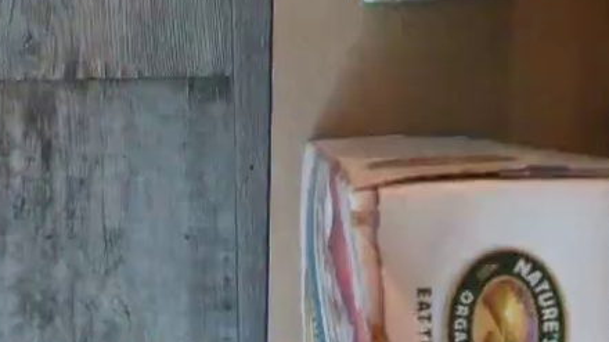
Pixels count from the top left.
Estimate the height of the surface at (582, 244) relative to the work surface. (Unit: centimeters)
20.0 centimeters
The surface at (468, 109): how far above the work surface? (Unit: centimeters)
0.0 centimeters
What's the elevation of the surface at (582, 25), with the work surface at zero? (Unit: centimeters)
0.0 centimeters
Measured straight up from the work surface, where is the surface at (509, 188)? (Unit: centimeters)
20.1 centimeters
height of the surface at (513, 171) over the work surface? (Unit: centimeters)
20.0 centimeters
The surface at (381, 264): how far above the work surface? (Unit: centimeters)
20.1 centimeters
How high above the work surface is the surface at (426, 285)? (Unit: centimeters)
20.0 centimeters
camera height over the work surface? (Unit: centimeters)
34.5 centimeters
